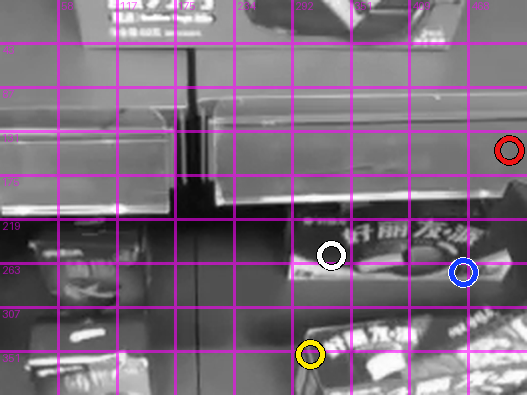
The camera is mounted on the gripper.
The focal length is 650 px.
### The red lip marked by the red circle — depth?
About 32.9 centimetres

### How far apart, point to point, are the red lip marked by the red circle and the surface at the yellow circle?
About 29.7 centimetres

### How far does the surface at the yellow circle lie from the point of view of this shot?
About 56.6 centimetres

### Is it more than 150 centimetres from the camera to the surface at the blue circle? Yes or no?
No

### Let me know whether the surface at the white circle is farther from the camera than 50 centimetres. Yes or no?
Yes

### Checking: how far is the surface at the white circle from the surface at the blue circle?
About 15.0 centimetres

